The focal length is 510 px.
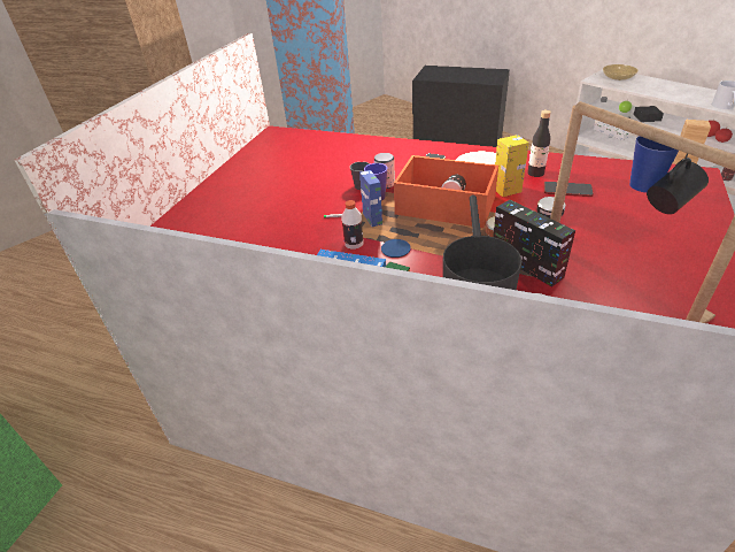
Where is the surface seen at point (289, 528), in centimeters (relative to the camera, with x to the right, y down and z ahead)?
(-27.5, 89.6, 180.5)

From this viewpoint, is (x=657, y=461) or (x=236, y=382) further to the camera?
(x=236, y=382)

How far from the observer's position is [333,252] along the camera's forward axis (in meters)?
1.507

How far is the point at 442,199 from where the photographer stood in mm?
1608

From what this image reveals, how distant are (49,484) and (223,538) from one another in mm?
722

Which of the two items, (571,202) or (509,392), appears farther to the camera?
(571,202)

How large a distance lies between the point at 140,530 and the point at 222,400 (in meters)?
0.609

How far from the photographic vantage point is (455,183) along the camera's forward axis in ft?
5.296

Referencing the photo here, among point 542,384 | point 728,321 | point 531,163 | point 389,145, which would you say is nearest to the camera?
point 542,384

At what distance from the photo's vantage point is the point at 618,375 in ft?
3.436

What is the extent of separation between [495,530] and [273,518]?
30.72 inches

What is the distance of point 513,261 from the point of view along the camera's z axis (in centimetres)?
135.7

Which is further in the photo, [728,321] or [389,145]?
[389,145]

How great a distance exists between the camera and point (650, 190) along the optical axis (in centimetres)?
114.5

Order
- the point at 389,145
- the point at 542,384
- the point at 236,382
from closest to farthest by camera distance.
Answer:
the point at 542,384 < the point at 236,382 < the point at 389,145

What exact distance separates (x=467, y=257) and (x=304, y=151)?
100.1 cm

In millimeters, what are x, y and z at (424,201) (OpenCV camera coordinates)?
(183, -239, 1638)

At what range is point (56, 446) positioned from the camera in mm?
2125

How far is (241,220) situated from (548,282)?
1.013 meters

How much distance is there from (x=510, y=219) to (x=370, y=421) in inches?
27.51

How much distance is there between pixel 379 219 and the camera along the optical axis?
1.651 m

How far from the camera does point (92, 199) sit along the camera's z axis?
150.8cm

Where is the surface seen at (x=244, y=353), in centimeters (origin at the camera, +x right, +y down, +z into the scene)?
(-36.0, 22.6, 148.2)
